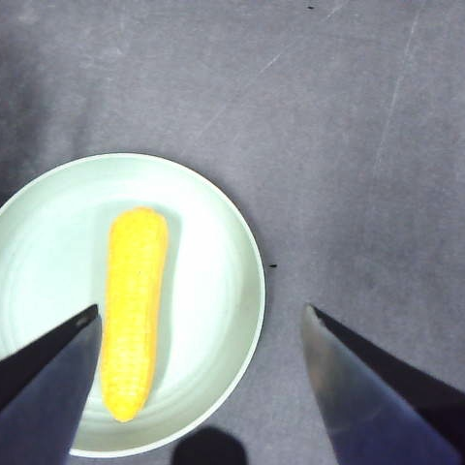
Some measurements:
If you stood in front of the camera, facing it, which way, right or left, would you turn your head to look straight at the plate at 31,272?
Right

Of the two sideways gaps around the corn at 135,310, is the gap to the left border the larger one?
No

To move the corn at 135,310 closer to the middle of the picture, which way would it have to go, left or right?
Right

